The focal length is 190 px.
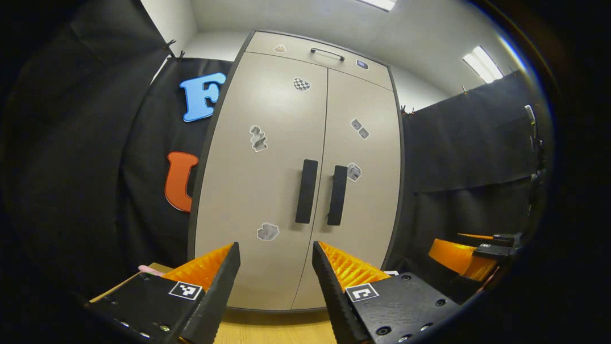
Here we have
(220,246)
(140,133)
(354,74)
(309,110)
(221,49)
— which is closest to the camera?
(220,246)

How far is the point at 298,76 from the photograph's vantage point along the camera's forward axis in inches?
16.25

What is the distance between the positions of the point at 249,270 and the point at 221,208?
0.168 meters

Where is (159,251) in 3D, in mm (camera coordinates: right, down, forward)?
(-647, 432, 556)

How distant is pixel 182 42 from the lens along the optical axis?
2.153 ft

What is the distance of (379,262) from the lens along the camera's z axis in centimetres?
41.9

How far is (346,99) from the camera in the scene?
447mm

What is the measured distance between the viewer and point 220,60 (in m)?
0.786

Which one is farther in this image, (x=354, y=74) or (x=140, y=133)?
(x=140, y=133)

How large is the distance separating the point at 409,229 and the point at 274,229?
3.306 feet

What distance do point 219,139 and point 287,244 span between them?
0.939 ft

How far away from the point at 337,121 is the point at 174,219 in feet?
2.548

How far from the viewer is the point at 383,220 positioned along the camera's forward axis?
42.9cm

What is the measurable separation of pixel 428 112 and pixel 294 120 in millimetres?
1155

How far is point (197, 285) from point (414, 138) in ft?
4.552

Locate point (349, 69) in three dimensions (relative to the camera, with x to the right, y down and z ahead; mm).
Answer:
(150, -360, 476)

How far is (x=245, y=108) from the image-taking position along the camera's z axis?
0.356m

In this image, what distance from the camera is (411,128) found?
3.789 ft

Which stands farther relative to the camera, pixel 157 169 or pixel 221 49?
pixel 221 49

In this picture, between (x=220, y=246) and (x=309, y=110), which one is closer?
(x=220, y=246)

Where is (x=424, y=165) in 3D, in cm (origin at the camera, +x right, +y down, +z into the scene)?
(78.1, -4.1, 100.0)

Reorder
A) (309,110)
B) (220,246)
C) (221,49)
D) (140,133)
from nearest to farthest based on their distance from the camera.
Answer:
(220,246)
(309,110)
(140,133)
(221,49)

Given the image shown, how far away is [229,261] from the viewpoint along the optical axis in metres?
0.111
